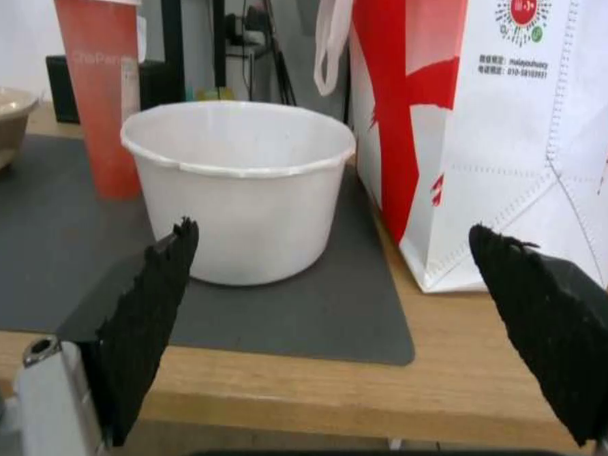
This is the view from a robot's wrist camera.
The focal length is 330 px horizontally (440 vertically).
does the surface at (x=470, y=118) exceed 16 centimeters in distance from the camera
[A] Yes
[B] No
A

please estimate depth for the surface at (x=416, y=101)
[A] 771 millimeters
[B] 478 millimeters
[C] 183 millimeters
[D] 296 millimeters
D

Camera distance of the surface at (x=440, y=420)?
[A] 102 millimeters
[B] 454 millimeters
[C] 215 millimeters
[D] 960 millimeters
C

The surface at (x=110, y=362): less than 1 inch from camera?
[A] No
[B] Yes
A

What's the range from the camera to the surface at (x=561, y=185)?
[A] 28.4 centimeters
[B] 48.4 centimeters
A

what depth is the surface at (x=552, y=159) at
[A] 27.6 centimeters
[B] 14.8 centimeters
A

